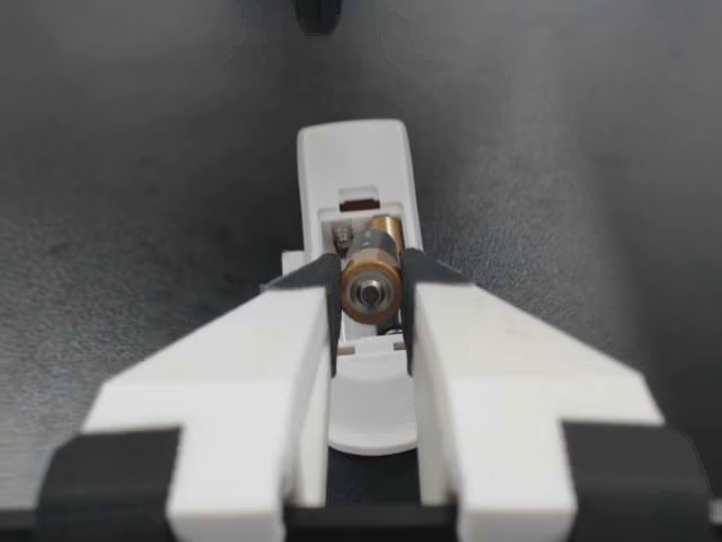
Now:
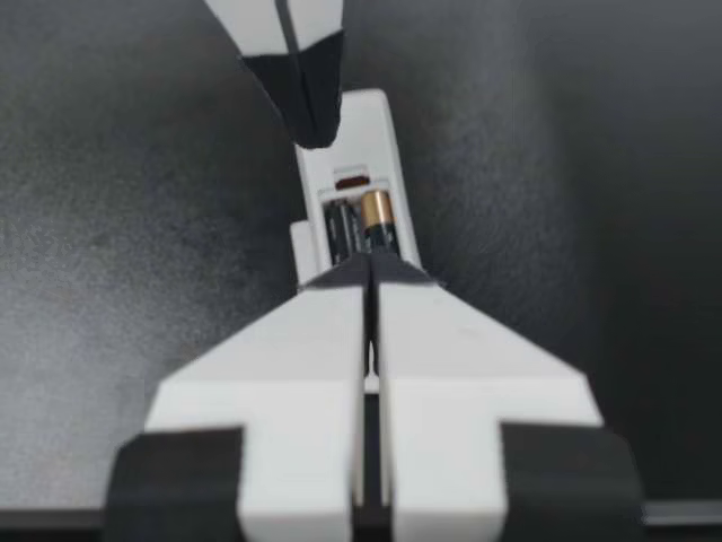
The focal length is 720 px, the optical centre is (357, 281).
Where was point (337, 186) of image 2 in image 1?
[342, 208]
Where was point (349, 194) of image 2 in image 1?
[354, 217]
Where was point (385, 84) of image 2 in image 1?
[405, 118]
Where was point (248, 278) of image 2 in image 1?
[224, 307]
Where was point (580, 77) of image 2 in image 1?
[622, 134]
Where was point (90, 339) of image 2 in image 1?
[22, 358]
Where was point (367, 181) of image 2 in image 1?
[376, 205]
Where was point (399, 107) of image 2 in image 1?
[419, 146]
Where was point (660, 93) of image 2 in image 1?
[711, 158]
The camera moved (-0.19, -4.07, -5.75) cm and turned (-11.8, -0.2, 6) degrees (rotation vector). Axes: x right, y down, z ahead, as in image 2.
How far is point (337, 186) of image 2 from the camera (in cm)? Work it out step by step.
In image 1: (342, 208)
Lens distortion: small
Corrected for the turn = (342, 208) rotated by (11.8, 0.2, -6) degrees = (328, 55)
Shift in y = 55 - 186 = -131 px
Pixels from centre = 55 - 281 = -226 px
Depth = (focal length * move down - pixels from centre * move ahead) / shift = (720 * (-4.07) - (-226) * (-5.75)) / (-131) = (-2930.4 - 1299.5) / (-131) = -4229.9 / (-131) = 32.3 cm
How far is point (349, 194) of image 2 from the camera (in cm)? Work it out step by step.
In image 1: (354, 217)
Lens distortion: small
Corrected for the turn = (354, 217) rotated by (11.8, 0.2, -6) degrees = (342, 63)
Shift in y = 63 - 194 = -131 px
Pixels from centre = 63 - 281 = -218 px
Depth = (focal length * move down - pixels from centre * move ahead) / shift = (720 * (-4.07) - (-218) * (-5.75)) / (-131) = (-2930.4 - 1253.5) / (-131) = -4183.9 / (-131) = 31.9 cm
